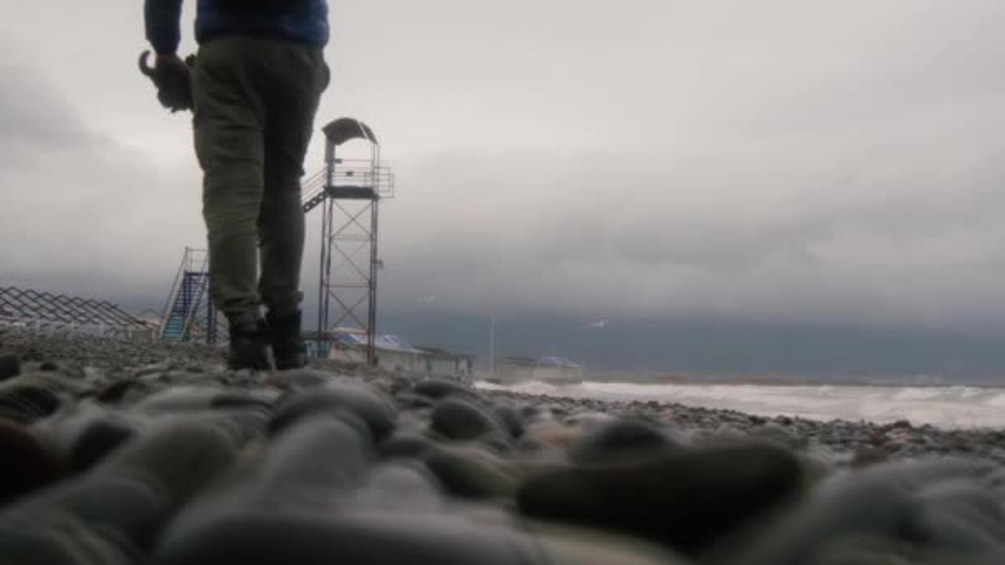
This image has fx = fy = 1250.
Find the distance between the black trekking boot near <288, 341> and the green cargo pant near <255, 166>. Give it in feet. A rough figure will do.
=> Looks like 2 feet.
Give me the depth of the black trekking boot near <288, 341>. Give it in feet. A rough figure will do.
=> Looks like 13 feet.
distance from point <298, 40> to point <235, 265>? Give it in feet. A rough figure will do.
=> Estimated: 2 feet.
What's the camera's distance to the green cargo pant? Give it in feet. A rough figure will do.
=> 12 feet.
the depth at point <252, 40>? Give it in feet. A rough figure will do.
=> Around 12 feet.
